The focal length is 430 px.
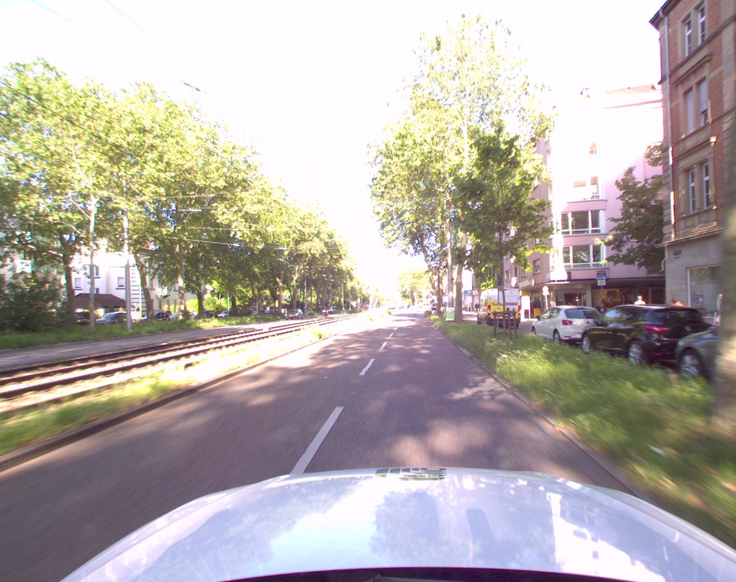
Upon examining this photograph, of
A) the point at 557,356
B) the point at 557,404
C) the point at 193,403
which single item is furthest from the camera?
the point at 557,356

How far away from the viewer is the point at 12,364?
14.2 meters

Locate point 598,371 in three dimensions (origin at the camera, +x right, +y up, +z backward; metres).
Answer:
(3.95, -1.35, -7.06)

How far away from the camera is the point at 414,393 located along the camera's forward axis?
7.29 metres

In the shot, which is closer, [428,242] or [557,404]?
[557,404]

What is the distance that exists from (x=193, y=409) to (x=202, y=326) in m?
35.5

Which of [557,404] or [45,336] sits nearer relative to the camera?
[557,404]

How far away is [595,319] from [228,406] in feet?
30.9

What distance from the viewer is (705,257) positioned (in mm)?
17781

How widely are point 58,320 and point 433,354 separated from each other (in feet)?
82.1

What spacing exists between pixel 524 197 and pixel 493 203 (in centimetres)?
95

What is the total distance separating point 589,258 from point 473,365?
3042 cm

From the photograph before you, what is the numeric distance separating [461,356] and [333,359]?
370 centimetres

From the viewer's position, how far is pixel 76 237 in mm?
34449

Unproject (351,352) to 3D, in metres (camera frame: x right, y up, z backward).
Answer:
(-0.47, -1.98, -14.32)

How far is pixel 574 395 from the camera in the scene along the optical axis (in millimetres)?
5505

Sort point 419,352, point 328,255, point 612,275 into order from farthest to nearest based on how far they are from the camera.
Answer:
point 328,255
point 612,275
point 419,352

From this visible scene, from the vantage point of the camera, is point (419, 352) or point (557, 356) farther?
point (419, 352)

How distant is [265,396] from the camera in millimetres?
7552

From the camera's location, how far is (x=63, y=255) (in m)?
33.9

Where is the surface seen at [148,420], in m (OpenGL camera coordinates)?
(-2.96, -1.75, -6.19)

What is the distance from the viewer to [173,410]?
262 inches

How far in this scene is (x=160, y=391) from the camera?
746cm
